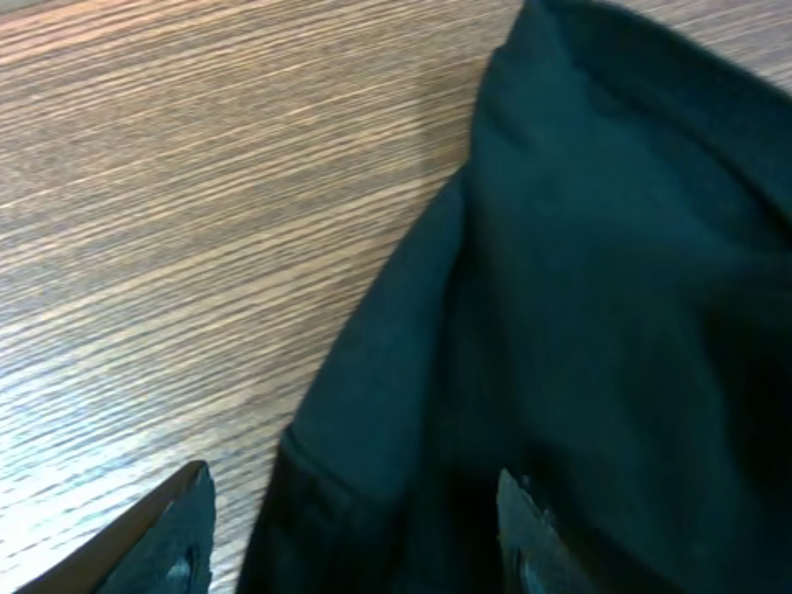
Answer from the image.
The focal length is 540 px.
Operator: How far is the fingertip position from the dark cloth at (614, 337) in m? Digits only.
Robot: 0.082
